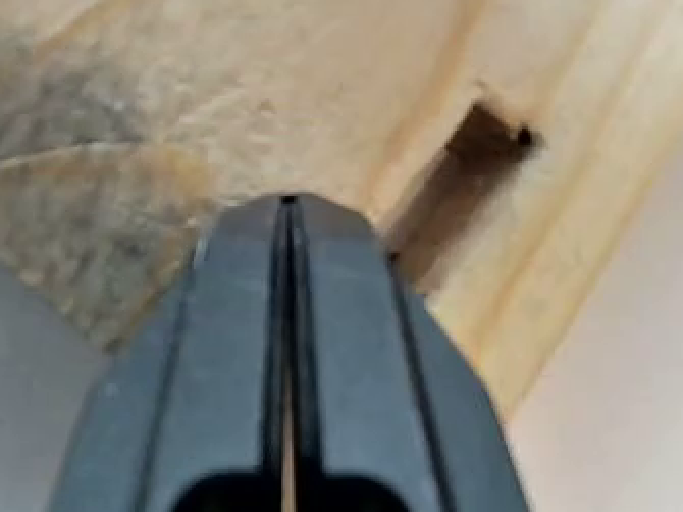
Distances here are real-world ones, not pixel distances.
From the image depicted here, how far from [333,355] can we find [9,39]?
74mm

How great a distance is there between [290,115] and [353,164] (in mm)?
14

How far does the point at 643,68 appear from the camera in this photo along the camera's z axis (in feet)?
0.42

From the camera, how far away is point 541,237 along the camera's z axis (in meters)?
0.12

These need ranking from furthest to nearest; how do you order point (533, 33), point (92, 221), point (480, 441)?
point (533, 33)
point (92, 221)
point (480, 441)

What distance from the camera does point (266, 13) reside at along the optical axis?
10.5cm

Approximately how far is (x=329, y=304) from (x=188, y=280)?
0.64 inches

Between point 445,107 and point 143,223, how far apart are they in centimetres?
5.9

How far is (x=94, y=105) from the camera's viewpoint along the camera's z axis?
93 millimetres

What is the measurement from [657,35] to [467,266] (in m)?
0.07

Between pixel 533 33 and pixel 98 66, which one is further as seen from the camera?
pixel 533 33

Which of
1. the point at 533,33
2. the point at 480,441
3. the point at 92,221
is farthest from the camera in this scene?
the point at 533,33

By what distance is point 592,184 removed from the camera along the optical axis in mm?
123

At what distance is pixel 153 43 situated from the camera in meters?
0.10

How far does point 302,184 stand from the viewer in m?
0.10

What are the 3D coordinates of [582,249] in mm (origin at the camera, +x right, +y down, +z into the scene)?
(44, -2, 120)

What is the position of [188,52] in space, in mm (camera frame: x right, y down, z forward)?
(-26, -35, 100)

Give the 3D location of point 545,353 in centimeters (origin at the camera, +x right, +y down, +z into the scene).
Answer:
(3.5, 1.7, 11.6)

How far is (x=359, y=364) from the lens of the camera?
64mm

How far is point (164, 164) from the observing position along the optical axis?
0.314 ft

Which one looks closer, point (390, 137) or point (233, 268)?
point (233, 268)

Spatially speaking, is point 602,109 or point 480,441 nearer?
point 480,441

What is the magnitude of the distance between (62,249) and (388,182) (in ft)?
0.18
